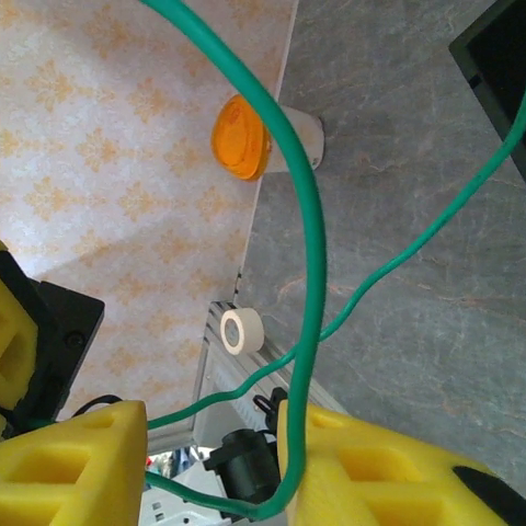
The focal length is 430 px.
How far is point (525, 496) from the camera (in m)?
0.328
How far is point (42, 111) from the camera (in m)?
0.522
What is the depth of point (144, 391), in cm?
78.5
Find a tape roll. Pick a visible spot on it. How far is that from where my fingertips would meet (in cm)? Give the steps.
Where the fingertips would meet: pixel (213, 420), depth: about 9.3 cm
Tape roll: pixel (242, 331), depth: about 61.2 cm
Forward = object depth - fingertip depth = 61.2 - 9.3 = 51.9 cm
Right of the fingertips: about 4.4 cm
Down from the fingertips: about 6.8 cm
Distance = sqrt(forward^2 + right^2 + down^2) = sqrt(51.9^2 + 4.4^2 + 6.8^2) = 52.5 cm
